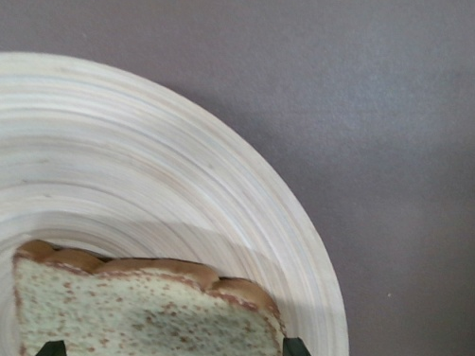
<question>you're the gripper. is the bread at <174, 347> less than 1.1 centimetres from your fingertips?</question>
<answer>no</answer>
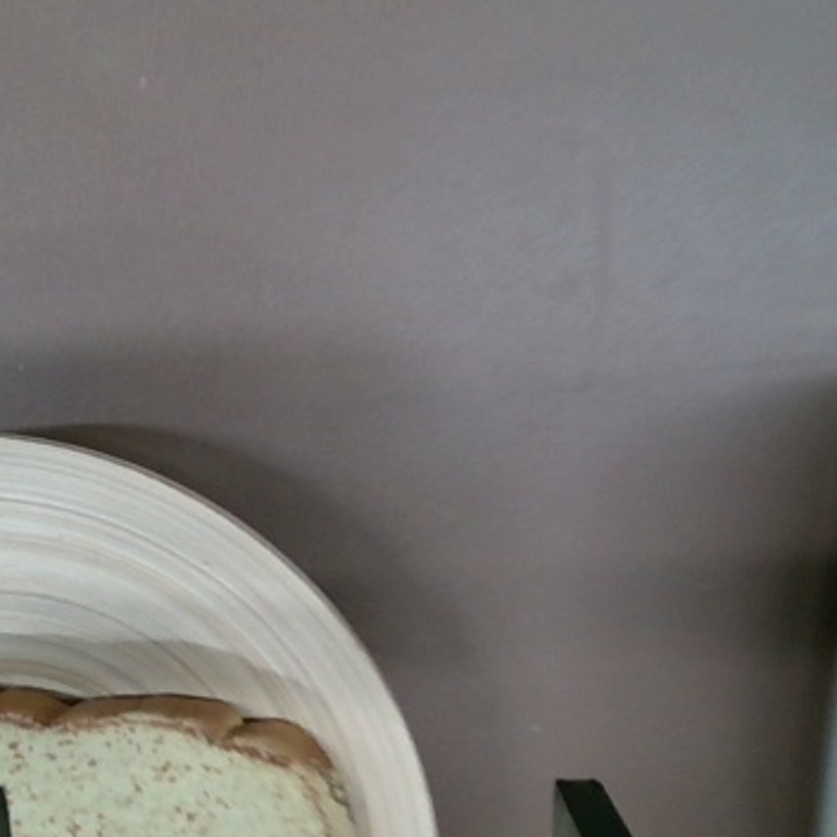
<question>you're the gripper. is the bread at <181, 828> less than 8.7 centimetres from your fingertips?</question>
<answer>no</answer>
